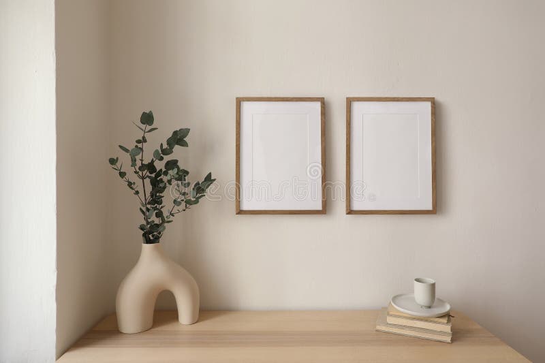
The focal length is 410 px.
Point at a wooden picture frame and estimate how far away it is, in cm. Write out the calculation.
Pixel: (273, 156)
Opposite edges: (278, 98), (281, 214)
Size in pixels = sqrt((281 - 278)**2 + (214 - 98)**2) = 116 px
Actual size ~ 35.8 cm
Depth = focal length * actual size / size in pixels = 410 * 35.8 / 116 = 126.5 cm
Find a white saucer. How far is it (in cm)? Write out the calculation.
Pixel: (417, 310)
Opposite edges: (392, 302), (449, 310)
Size in pixels = sqrt((449 - 392)**2 + (310 - 302)**2) = 58 px
Actual size ~ 16.0 cm
Depth = focal length * actual size / size in pixels = 410 * 16.0 / 58 = 113.1 cm
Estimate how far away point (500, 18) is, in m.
1.28
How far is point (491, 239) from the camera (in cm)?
127.8
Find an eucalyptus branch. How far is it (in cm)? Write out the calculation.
Pixel: (159, 180)
Opposite edges: (150, 111), (158, 242)
Size in pixels = sqrt((158 - 150)**2 + (242 - 111)**2) = 131 px
Actual size ~ 36.8 cm
Depth = focal length * actual size / size in pixels = 410 * 36.8 / 131 = 115.2 cm
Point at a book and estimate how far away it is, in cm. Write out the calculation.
Pixel: (410, 329)
Opposite edges: (377, 321), (452, 340)
Size in pixels = sqrt((452 - 377)**2 + (340 - 321)**2) = 77 px
Actual size ~ 20.2 cm
Depth = focal length * actual size / size in pixels = 410 * 20.2 / 77 = 107.6 cm
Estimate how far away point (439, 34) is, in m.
1.27
